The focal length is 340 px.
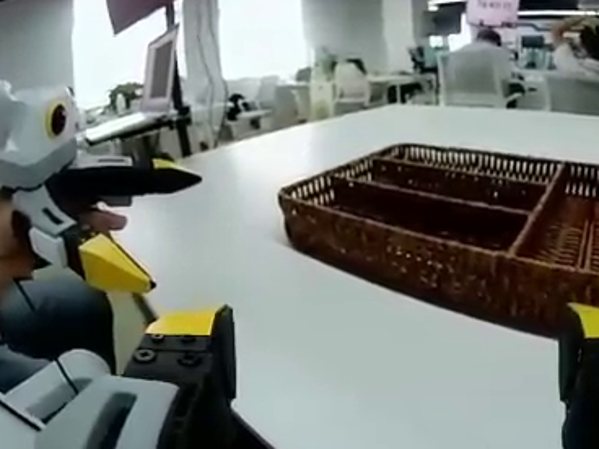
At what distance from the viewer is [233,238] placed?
1.388 feet

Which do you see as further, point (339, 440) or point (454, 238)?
point (454, 238)

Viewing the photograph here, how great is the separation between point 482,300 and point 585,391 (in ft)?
0.602

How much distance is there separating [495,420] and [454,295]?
11.4 centimetres

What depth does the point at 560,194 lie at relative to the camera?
0.313 meters

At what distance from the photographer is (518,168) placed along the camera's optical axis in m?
0.380

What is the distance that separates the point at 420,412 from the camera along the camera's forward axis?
17.1 cm

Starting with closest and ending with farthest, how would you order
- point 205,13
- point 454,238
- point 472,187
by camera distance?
point 454,238 → point 472,187 → point 205,13

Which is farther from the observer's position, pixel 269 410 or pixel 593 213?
pixel 593 213

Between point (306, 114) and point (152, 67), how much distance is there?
146.00 inches

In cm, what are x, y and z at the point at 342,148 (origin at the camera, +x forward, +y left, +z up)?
(73.3, -9.2, 16.4)

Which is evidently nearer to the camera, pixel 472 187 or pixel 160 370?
pixel 160 370

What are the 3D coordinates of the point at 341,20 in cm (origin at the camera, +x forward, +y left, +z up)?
(513.7, -56.5, 346.4)

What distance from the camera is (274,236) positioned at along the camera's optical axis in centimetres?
41.5

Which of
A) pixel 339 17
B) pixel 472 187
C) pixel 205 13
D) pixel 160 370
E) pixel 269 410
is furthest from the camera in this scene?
pixel 339 17

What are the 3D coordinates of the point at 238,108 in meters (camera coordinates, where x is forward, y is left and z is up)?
(4.952, 0.974, 1.690)

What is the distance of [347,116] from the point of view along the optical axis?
1159 mm

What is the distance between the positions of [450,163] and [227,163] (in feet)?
1.641

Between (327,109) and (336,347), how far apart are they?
417.9 cm

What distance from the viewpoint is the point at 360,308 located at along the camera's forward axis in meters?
0.274

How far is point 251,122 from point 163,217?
468.8 centimetres

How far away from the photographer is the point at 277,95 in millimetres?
4782

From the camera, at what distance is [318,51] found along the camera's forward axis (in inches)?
202.40
